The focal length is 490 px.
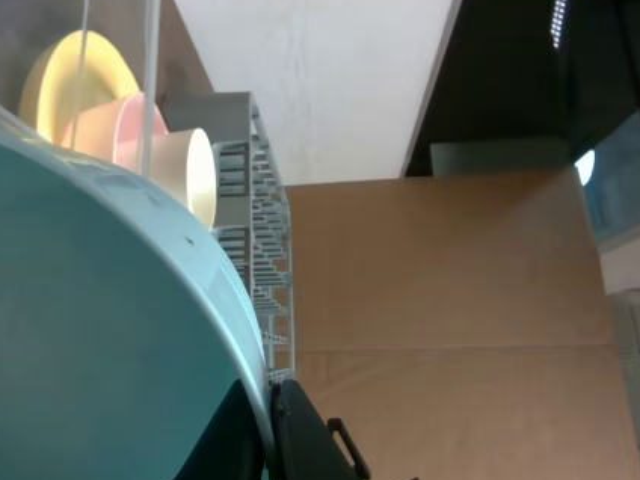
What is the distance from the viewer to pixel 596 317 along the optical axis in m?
1.169

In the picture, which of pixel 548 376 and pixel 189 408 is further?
pixel 548 376

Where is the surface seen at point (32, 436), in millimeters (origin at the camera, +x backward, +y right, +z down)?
(-127, -79, 55)

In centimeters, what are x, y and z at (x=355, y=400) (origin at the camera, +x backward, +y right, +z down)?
(-113.7, 7.6, 36.5)

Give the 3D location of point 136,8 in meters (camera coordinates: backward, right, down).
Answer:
(-0.462, -0.182, -0.230)

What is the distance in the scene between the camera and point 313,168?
1128mm

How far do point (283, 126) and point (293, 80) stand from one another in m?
0.150

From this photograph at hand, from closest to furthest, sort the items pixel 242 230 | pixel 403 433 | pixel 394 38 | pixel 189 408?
pixel 189 408 → pixel 242 230 → pixel 394 38 → pixel 403 433

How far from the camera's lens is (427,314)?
117.1 cm

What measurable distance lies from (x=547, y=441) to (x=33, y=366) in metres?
1.207

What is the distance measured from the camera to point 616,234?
6.138 feet

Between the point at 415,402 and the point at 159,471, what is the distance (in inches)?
42.57

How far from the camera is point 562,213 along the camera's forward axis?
121.0 centimetres

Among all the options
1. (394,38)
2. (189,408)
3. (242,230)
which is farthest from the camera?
(394,38)

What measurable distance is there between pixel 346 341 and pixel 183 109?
0.756 m

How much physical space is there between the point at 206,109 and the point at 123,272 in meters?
0.471

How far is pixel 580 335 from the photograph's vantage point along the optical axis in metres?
1.162

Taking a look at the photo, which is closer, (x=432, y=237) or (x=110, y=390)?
(x=110, y=390)

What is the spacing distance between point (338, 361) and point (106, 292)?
107.7 centimetres

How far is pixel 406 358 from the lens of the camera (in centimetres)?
115.3

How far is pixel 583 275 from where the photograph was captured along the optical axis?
3.893 feet

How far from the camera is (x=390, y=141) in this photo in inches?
40.22

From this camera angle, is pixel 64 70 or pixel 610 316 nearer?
pixel 64 70
